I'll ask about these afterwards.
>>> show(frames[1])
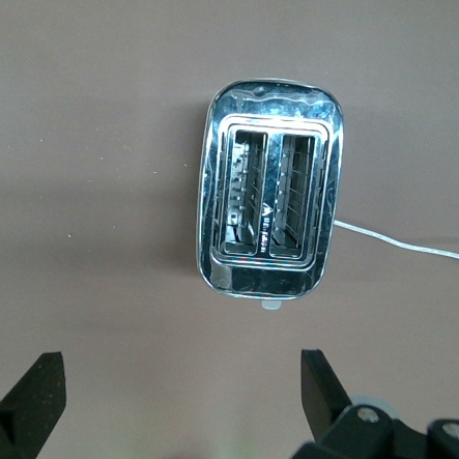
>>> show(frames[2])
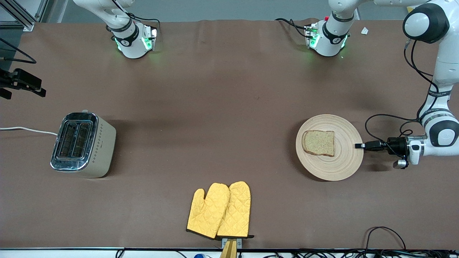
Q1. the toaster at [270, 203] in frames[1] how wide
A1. Best guess: 15.3 cm.

